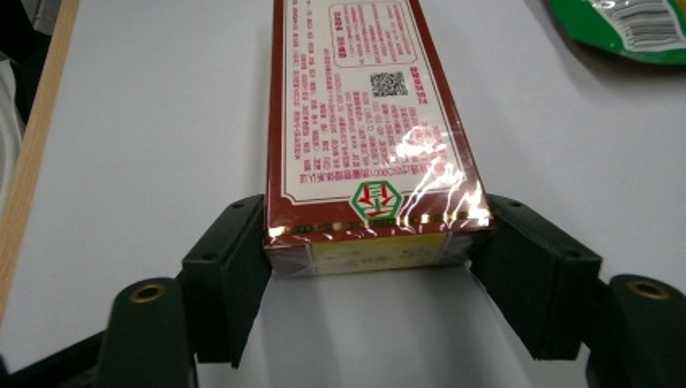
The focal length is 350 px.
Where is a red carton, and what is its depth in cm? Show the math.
Pixel: (368, 128)
Endpoints: (269, 139), (466, 139)
Size in the image = 466 - 269 = 197 px
Actual size ≈ 5.0 cm
Distance = focal length × actual size / size in the image = 350 × 5.0 / 197 = 8.9 cm
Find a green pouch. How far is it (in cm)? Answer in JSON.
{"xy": [628, 28], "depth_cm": 15.4}
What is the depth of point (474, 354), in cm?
9.8
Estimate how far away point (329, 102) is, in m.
0.094
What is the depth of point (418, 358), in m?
0.098
